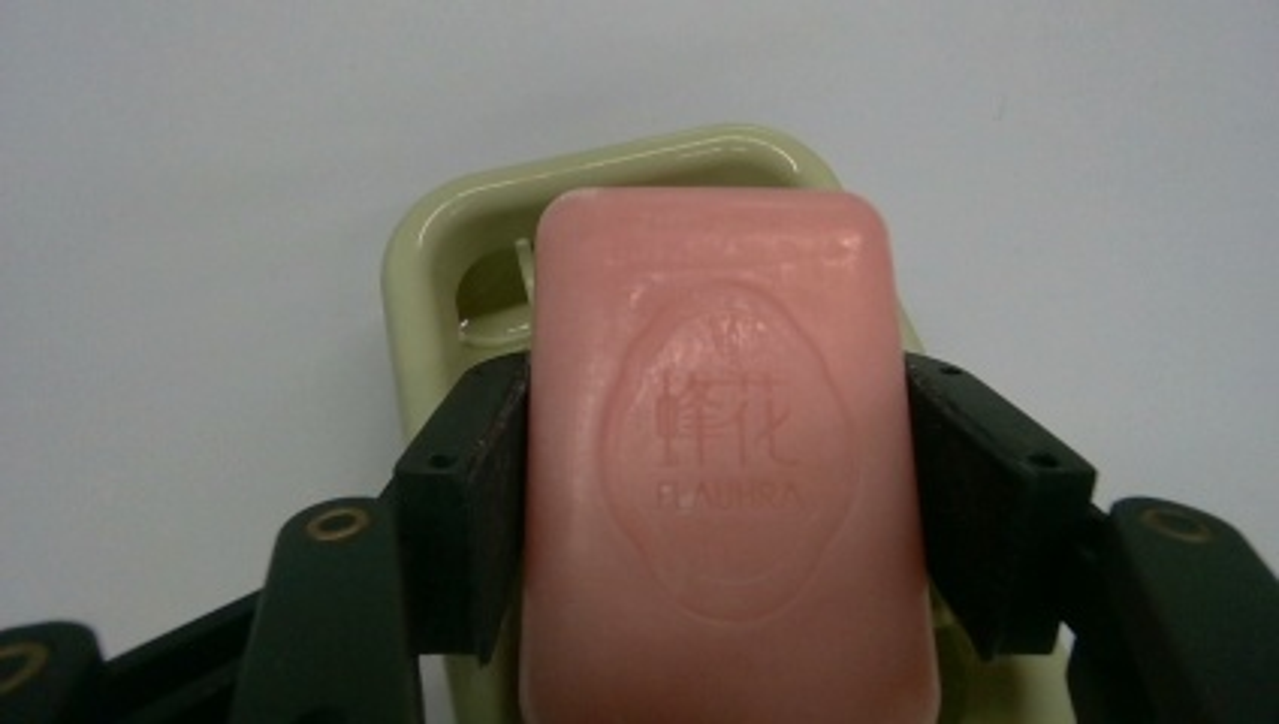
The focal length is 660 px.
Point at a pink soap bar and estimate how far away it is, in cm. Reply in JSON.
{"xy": [725, 580], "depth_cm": 6.8}
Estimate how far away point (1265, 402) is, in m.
0.144
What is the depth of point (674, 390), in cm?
7.2
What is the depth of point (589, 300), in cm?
7.6
